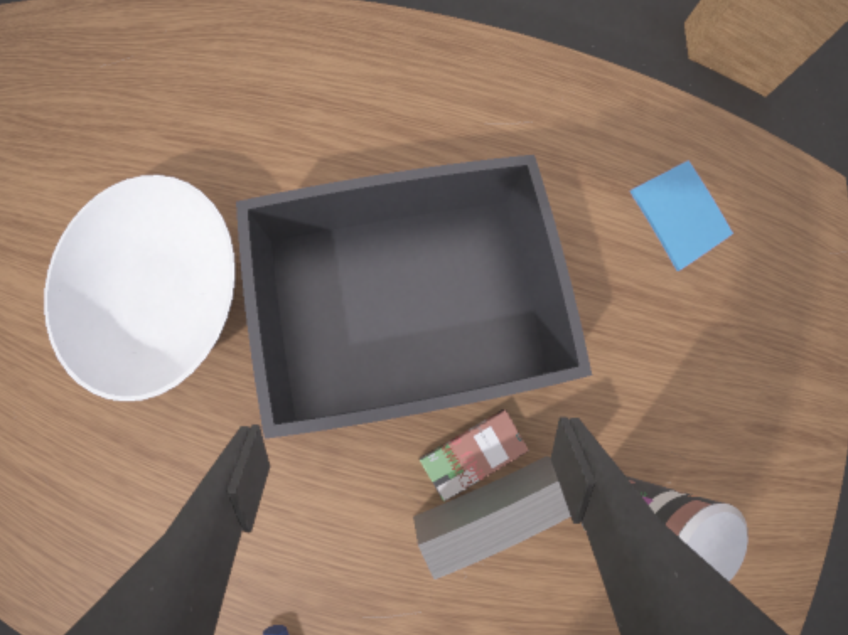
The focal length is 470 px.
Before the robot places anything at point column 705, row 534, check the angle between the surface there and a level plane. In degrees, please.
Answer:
1
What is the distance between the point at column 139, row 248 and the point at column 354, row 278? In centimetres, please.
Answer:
17.9
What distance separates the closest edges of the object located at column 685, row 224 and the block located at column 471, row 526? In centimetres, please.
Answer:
18.7
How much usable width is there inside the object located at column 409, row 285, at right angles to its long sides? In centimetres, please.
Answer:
13.1
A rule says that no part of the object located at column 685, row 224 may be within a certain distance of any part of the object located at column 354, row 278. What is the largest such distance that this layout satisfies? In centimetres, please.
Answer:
10.8
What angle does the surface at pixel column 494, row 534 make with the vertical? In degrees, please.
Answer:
90
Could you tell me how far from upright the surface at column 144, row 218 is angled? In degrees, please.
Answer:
45
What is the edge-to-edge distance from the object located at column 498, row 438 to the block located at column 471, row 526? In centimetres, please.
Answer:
0.4
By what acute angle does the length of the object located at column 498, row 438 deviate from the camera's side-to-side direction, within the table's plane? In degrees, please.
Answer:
29
